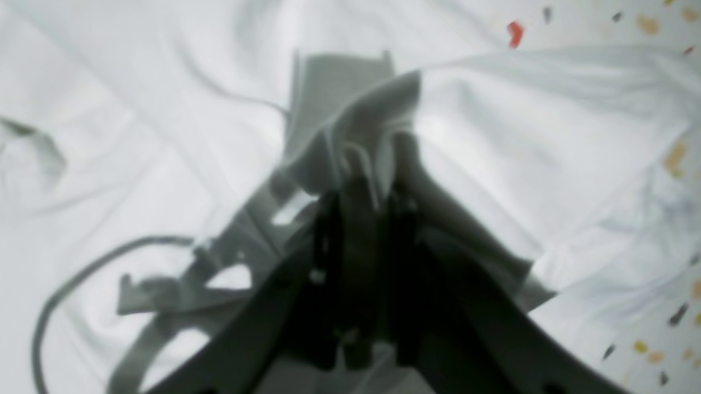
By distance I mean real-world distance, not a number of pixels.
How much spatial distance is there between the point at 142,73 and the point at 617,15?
223 mm

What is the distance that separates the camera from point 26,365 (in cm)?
16.6

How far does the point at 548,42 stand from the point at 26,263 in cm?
24.3

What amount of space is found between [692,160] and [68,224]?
309 millimetres

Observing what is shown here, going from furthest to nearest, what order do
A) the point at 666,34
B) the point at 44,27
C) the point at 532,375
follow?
the point at 666,34
the point at 44,27
the point at 532,375

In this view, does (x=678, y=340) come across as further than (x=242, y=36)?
Yes

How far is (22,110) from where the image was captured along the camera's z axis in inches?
6.51

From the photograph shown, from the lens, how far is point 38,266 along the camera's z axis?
169 millimetres

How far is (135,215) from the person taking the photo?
0.174 metres

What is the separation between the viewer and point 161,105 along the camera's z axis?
0.559 feet

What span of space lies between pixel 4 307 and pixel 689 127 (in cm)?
32.9

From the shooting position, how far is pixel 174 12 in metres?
0.168

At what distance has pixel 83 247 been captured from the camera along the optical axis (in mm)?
172

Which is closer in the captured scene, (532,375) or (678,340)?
(532,375)

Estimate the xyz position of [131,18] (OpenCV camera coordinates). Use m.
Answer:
(-0.079, -0.065, 0.167)

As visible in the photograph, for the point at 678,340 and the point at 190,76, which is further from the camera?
the point at 678,340

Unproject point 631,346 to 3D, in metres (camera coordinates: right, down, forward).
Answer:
(0.162, 0.086, 0.232)

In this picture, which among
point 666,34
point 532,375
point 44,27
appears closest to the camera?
point 532,375

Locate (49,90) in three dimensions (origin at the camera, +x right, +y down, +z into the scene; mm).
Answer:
(-108, -38, 166)

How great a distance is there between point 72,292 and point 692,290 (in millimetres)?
318

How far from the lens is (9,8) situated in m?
0.160

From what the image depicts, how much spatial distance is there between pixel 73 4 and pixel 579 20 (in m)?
0.217

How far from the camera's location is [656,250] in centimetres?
22.5
